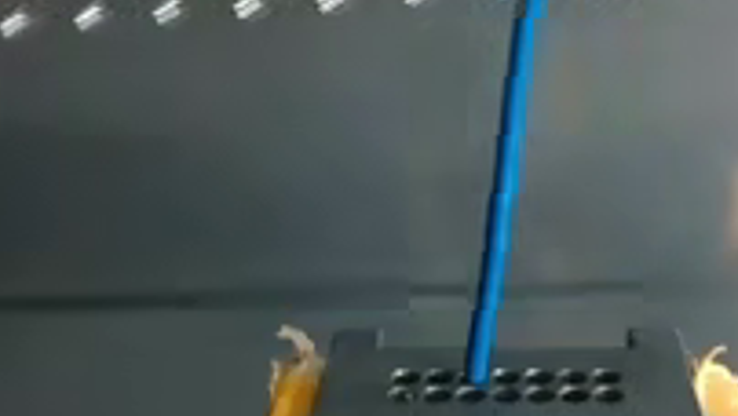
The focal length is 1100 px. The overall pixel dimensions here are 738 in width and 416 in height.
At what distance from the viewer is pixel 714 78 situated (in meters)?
0.23

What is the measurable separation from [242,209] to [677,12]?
110 millimetres

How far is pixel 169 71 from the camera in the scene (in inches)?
10.38

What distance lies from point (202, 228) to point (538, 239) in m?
0.08

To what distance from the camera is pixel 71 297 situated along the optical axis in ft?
0.93

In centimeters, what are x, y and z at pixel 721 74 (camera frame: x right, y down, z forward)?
(7.4, -2.8, 22.5)

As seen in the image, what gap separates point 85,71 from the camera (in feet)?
0.89

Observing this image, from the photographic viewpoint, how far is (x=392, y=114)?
9.80 inches

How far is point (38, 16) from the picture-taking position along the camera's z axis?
27.1cm

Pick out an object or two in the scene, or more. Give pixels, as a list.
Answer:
- blue cable [524, 74]

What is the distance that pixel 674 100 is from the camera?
229 mm

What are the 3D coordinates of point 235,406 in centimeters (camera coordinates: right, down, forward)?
(-3.3, 4.9, 27.5)

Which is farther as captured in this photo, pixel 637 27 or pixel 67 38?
pixel 67 38

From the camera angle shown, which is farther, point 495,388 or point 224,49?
point 224,49

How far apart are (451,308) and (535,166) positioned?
0.04 meters

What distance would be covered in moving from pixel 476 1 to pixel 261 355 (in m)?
0.10

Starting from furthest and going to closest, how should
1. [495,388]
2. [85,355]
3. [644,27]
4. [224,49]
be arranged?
1. [85,355]
2. [224,49]
3. [644,27]
4. [495,388]

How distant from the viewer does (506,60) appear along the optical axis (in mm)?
238
